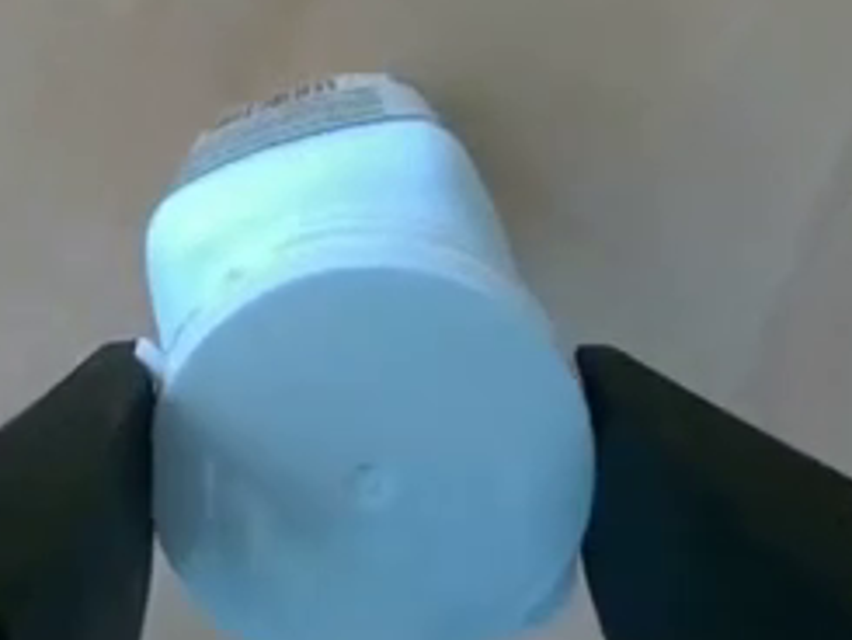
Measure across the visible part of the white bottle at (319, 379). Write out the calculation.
True size ≈ 3.2 cm
Edge pixels: (163, 397), (567, 353)
Size in pixels = √((567 - 163)² + (397 - 353)²) = 406 px
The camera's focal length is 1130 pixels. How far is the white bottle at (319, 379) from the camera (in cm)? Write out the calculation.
Depth = focal length × true size / size in pixels = 1130 × 3.2 / 406 = 8.9 cm
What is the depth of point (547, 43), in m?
0.175
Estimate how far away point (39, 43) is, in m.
0.176
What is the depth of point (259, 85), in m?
0.177
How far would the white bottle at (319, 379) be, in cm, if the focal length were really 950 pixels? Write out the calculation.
Depth = focal length × true size / size in pixels = 950 × 3.2 / 406 = 7.5 cm
